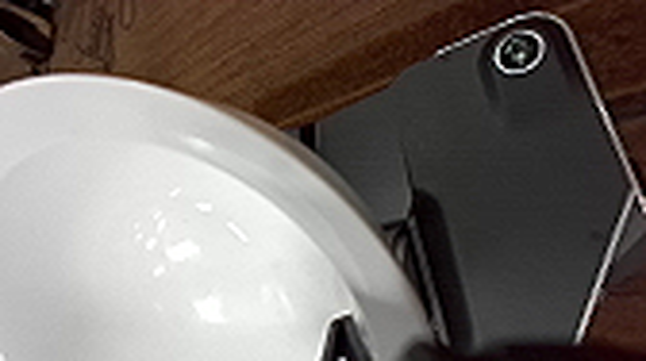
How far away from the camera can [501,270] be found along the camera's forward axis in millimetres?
407

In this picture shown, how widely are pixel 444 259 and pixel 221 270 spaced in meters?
0.358

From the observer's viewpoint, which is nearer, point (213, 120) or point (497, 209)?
point (213, 120)

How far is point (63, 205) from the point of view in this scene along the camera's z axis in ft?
0.472

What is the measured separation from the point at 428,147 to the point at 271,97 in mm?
489

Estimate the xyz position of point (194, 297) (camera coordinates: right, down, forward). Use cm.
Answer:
(-5.7, 5.2, 15.4)

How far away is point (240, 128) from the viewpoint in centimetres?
10.4

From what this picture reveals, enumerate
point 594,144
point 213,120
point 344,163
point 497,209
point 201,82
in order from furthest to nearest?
point 201,82 > point 344,163 > point 497,209 > point 594,144 > point 213,120

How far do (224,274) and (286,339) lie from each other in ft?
0.126

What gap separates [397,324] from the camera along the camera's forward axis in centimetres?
10.8

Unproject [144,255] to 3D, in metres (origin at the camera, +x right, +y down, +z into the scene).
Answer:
(-0.077, 0.033, 0.151)

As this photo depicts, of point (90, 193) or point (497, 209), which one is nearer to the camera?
point (90, 193)

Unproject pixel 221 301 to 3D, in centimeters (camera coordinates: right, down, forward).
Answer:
(-4.4, 5.3, 15.3)

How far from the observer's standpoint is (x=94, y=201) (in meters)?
0.143

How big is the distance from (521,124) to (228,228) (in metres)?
0.398

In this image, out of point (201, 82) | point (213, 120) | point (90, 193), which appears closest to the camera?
point (213, 120)

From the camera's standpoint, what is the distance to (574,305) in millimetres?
358

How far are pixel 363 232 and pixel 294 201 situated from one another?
23mm

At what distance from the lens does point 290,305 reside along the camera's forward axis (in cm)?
14.5

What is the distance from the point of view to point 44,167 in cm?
13.5

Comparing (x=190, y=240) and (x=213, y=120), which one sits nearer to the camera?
(x=213, y=120)

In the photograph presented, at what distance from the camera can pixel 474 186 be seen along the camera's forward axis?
437 mm

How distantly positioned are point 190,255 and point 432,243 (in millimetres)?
365
